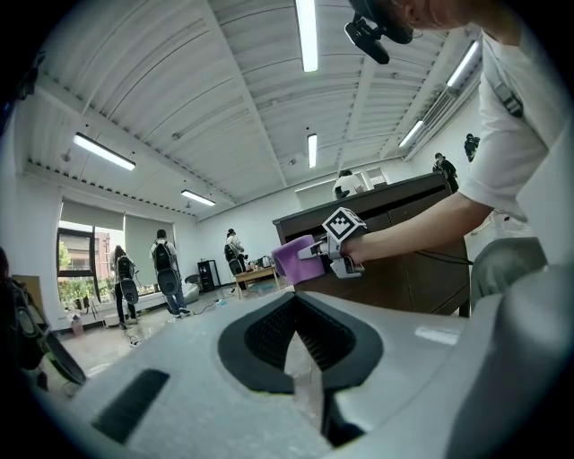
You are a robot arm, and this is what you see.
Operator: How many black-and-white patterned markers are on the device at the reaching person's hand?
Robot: One
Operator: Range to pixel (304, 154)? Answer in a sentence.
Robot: By my estimate, pixel (304, 154) is 3.03m from the camera.
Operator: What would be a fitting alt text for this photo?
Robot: A fisheye view of a bright room where a person reaches out with a hand-held gripper near a purple object while others stand in the background.
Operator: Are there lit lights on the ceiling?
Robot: Yes, several long lights on the ceiling are lit.
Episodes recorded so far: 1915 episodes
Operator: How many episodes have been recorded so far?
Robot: 1915 episodes
